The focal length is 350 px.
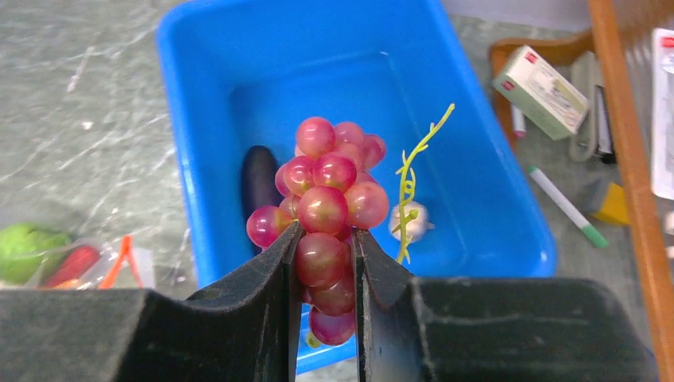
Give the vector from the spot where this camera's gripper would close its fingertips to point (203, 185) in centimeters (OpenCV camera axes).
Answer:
(-12.6, -2.2, 17.6)

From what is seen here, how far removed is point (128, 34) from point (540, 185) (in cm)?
62.4

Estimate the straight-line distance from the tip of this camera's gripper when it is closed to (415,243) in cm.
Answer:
29.5

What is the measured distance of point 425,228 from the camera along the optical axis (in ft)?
1.301

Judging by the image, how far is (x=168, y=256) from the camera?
0.421 metres

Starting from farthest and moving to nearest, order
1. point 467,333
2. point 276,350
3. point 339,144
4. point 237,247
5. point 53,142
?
1. point 53,142
2. point 237,247
3. point 339,144
4. point 276,350
5. point 467,333

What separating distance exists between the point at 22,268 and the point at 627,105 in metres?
0.615

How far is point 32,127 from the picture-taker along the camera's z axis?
47.0 centimetres

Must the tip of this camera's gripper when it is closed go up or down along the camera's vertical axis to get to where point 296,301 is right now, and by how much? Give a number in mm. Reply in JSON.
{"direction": "down", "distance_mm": 19}

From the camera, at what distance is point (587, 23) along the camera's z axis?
51.6cm

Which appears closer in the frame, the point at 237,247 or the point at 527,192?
the point at 527,192

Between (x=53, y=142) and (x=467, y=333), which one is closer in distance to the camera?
(x=467, y=333)

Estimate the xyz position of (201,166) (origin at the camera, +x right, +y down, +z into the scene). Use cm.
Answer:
(-13.7, -2.2, 33.3)

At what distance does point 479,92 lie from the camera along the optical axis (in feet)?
1.140

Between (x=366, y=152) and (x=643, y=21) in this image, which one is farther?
(x=643, y=21)

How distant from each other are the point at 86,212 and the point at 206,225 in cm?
24.2

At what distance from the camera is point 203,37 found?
0.399 metres

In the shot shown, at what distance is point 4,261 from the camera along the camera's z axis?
357 mm

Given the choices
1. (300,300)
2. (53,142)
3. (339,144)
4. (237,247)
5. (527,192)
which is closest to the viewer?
(300,300)

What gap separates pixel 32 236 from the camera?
0.369 m

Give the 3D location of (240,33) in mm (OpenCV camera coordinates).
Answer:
(-124, -187, 412)

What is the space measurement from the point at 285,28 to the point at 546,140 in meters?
0.368

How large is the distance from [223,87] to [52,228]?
0.264 m

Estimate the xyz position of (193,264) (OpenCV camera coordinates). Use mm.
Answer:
(-183, 92, 419)

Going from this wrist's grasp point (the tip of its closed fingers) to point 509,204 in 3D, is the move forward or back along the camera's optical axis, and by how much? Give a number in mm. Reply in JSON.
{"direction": "forward", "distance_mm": 180}

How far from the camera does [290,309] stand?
0.106 metres

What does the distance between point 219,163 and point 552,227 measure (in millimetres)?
408
